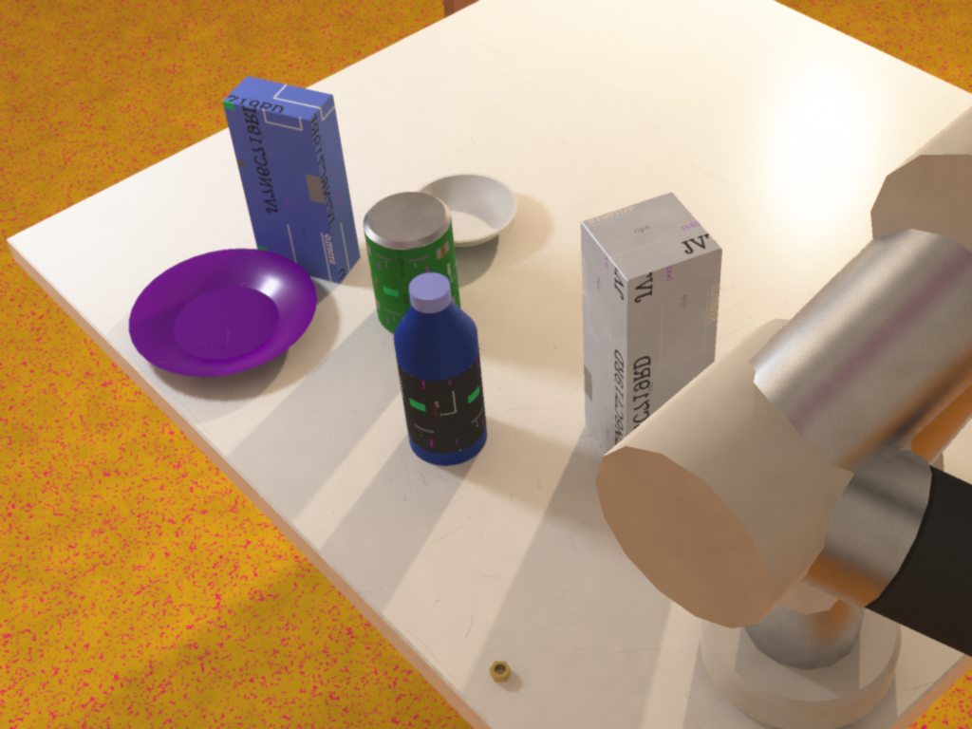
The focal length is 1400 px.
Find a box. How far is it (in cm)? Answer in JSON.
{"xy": [644, 311], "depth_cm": 96.7}
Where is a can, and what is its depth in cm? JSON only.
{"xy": [407, 250], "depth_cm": 114.6}
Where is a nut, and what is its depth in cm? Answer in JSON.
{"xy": [500, 677], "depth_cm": 96.8}
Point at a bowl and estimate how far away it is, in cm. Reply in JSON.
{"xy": [475, 205], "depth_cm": 134.2}
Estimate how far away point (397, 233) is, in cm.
115.4
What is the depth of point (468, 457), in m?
1.117
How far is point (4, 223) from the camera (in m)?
2.709
